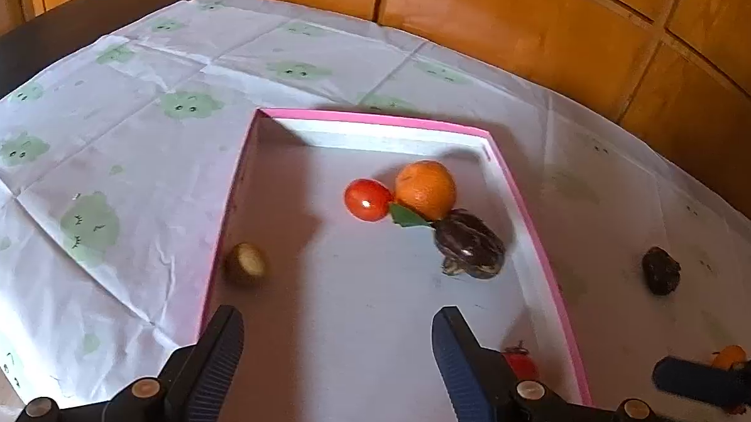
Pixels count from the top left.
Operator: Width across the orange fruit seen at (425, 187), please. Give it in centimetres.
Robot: roughly 4.0 centimetres
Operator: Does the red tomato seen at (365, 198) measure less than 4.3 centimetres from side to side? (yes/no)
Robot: yes
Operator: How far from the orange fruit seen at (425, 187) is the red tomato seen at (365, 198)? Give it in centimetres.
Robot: roughly 3.7 centimetres
